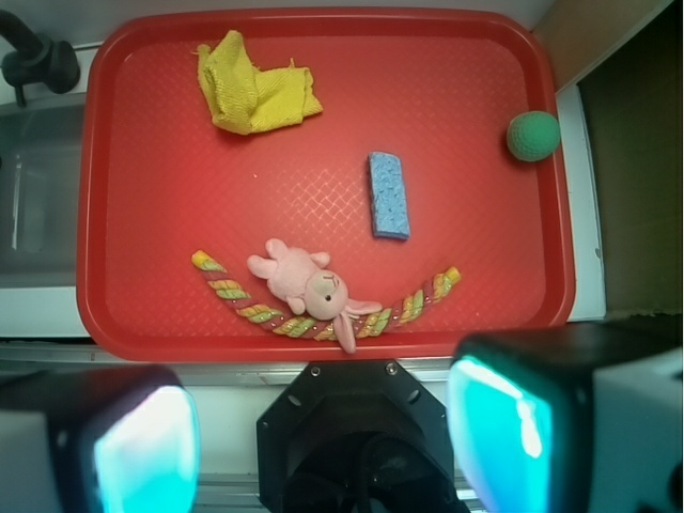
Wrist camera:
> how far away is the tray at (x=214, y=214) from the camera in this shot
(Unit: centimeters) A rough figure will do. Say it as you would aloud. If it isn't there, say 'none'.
twenty-seven centimetres
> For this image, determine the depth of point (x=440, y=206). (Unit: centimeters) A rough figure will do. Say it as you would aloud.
twenty-seven centimetres
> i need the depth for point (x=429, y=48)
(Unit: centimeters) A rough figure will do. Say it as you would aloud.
twenty-eight centimetres
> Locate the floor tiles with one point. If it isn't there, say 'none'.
none
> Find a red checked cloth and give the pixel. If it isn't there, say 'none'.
none
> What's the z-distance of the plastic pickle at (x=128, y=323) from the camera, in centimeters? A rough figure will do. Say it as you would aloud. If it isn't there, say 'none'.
none
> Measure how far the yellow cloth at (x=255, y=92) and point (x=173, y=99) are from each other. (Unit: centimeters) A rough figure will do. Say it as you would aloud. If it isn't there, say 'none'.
seven centimetres
